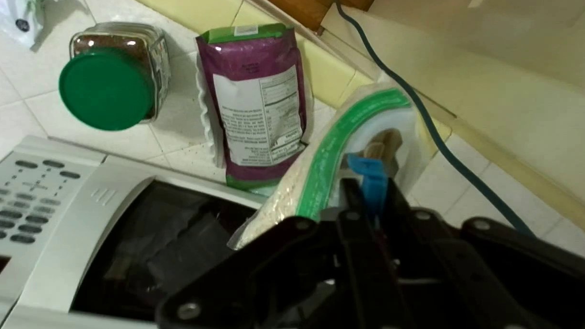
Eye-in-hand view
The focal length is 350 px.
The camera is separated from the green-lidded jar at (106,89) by 28.6 cm.
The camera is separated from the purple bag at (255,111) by 38.2 cm.
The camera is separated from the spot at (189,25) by 37.9 cm.
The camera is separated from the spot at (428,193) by 51.2 cm.
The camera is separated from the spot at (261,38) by 34.1 cm.
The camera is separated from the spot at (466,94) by 53.2 cm.
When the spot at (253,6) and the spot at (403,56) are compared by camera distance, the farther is the spot at (403,56).
